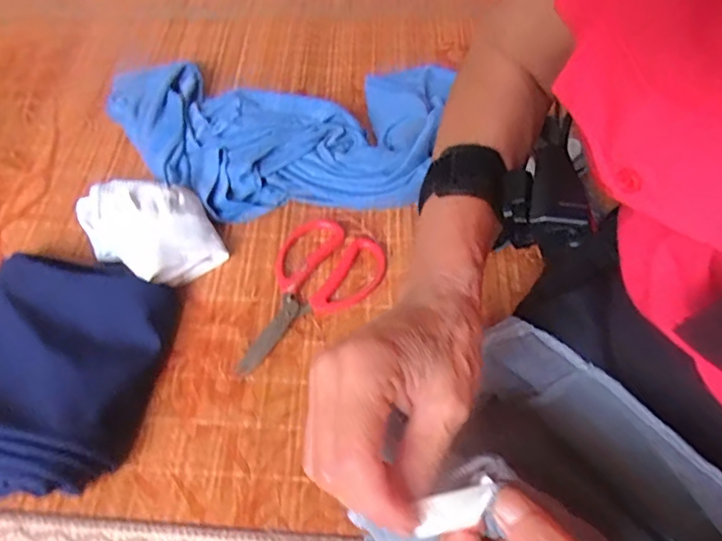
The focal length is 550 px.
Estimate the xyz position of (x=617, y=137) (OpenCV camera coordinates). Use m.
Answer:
(0.112, -0.058, 0.251)

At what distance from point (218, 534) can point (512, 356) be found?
256 millimetres

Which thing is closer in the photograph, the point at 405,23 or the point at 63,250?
the point at 63,250

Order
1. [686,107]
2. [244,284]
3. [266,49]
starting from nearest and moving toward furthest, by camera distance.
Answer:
[686,107] → [244,284] → [266,49]

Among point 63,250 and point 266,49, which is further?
point 266,49

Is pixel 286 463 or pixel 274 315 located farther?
pixel 274 315

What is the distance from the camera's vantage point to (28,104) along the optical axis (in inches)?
28.01

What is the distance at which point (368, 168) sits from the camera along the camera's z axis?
1.897ft

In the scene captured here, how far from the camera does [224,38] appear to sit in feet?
2.586

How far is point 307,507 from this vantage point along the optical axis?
425 mm

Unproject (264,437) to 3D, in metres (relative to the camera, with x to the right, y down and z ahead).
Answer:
(-0.082, 0.140, 0.454)

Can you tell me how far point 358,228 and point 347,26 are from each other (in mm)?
368

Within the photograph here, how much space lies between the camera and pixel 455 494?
226 millimetres

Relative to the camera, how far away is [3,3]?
2.727ft

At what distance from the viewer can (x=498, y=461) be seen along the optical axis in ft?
0.778

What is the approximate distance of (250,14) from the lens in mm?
821

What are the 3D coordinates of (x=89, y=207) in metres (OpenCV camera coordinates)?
(-0.286, -0.066, 0.567)

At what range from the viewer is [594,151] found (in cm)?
26.2

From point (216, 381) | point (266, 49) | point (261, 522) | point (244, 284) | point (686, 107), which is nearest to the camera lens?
point (686, 107)

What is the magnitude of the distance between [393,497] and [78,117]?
66.7 cm

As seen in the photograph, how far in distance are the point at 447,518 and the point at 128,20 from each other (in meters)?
0.843

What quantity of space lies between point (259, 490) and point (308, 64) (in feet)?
1.829

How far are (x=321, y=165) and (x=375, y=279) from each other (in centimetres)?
14.2
